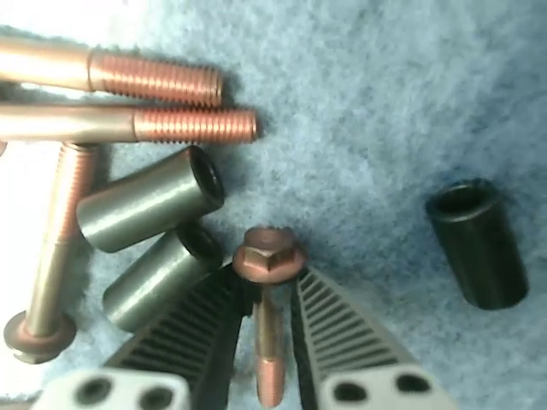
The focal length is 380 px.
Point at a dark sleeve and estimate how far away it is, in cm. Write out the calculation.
Pixel: (476, 242)
Opposite edges: (456, 183), (504, 308)
Size in pixels = √((504 − 456)² + (308 − 183)²) = 134 px
True size ≈ 3.8 cm
Depth = focal length × true size / size in pixels = 380 × 3.8 / 134 = 10.8 cm
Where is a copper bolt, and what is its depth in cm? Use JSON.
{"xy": [269, 257], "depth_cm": 10.5}
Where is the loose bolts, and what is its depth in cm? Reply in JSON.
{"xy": [155, 124], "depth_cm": 9.9}
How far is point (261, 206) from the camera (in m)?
0.111
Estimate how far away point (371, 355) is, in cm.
8.3
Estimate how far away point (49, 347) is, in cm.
12.5
